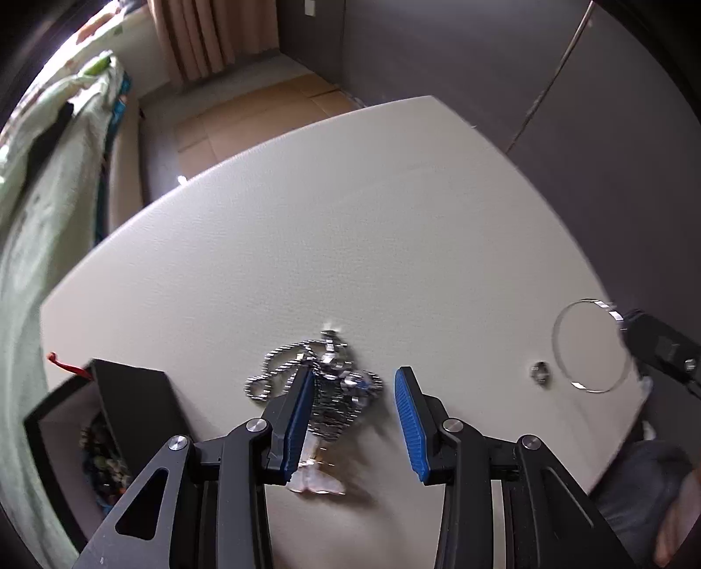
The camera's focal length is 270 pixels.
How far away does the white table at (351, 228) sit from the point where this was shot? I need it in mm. 151
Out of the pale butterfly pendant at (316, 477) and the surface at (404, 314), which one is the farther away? surface at (404, 314)
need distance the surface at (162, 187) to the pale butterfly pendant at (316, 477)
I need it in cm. 96.1
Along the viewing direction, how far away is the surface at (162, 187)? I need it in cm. 67.3
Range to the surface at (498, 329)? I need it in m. 0.138
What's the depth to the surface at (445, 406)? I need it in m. 0.126
